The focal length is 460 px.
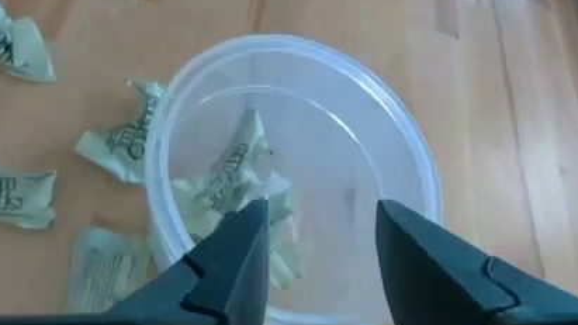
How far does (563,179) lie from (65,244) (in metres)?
0.339

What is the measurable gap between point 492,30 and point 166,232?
0.361m

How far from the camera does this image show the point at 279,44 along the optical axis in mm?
169

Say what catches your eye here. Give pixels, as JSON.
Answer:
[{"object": "clear cup", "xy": [293, 175]}]

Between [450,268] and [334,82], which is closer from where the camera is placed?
[450,268]

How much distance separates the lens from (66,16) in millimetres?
232

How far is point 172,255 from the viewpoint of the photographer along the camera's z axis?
127 mm

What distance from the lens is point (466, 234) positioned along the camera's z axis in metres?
0.283

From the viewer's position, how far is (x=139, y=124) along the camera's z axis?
21.8cm

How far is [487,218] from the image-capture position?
296 mm

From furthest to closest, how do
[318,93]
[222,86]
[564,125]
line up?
[564,125] → [318,93] → [222,86]

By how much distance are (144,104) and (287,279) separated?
10.8cm

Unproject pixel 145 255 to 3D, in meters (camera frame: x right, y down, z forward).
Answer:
(-0.062, 0.040, 0.199)

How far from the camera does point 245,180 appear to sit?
191 millimetres

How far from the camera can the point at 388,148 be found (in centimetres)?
18.5

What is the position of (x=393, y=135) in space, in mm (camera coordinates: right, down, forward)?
(42, -11, 183)

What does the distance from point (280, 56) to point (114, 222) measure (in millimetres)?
103

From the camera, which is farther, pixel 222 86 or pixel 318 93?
pixel 318 93
